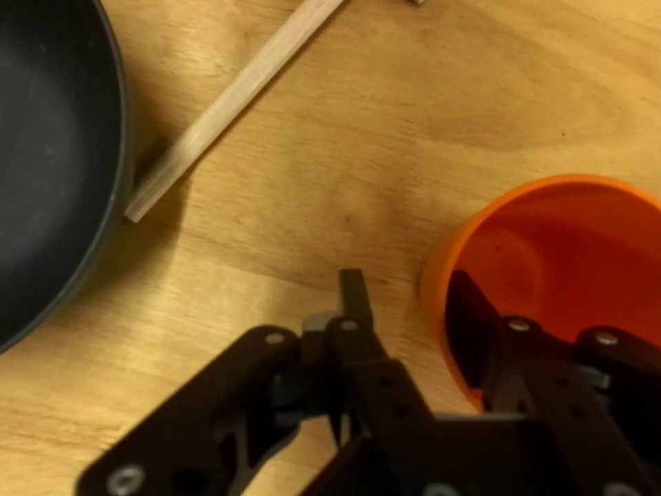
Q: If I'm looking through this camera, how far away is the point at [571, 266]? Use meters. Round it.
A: 0.20 meters
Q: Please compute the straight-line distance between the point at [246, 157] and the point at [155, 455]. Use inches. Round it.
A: 6 inches
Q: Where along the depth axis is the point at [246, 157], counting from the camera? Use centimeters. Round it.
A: 22 centimeters
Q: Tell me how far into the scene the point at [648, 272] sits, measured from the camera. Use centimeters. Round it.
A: 17 centimeters
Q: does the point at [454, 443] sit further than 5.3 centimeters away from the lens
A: yep
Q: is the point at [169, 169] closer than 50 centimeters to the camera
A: yep
